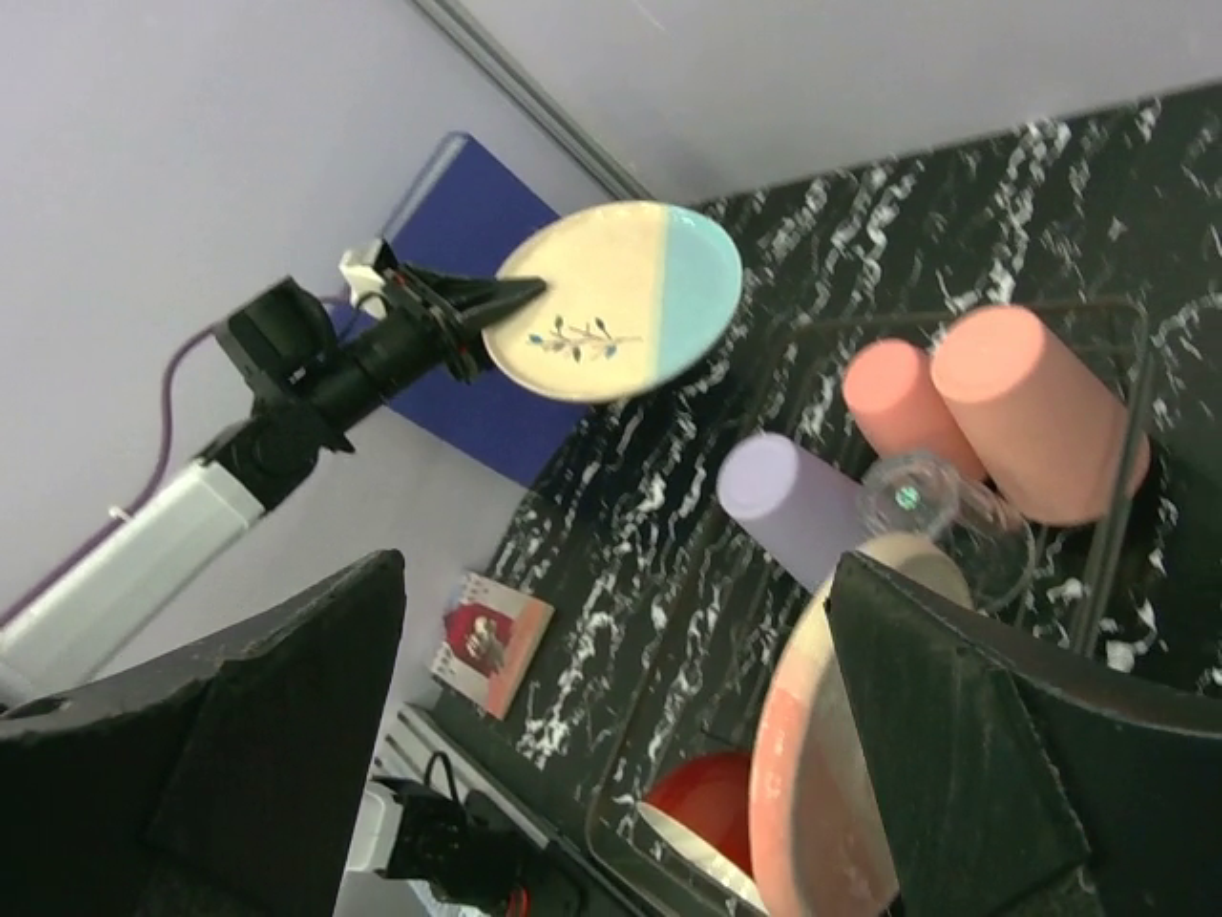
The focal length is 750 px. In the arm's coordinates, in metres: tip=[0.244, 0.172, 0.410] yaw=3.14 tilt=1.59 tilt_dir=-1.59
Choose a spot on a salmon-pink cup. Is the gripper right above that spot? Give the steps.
Salmon-pink cup: pixel (1037, 415)
Going straight down, the gripper lands at: (1155, 895)
Error right in the picture: about 0.064 m (measured in the arm's xy plane; from this camera angle, the point appears left of the landing spot)
Error up in the picture: about 0.194 m
Picture right, in the arm's axes = (cos(yaw), sin(yaw)) = (cos(3.14), sin(3.14)) = (-1.000, 0.002)
Picture up, in the arm's axes = (-sin(yaw), cos(yaw)) = (-0.002, -1.000)
Move = error right * picture right + error up * picture up = 0.064 * (-1.000, 0.002) + 0.194 * (-0.002, -1.000) = (-0.064, -0.194) m
New position = tip + move = (0.244, 0.172) + (-0.064, -0.194) = (0.180, -0.022) m
Distance to move = sqrt((-0.064)^2 + (-0.194)^2) = 0.204 m
Lined up (within 0.02 m)? 0.204 >= 0.02, so no
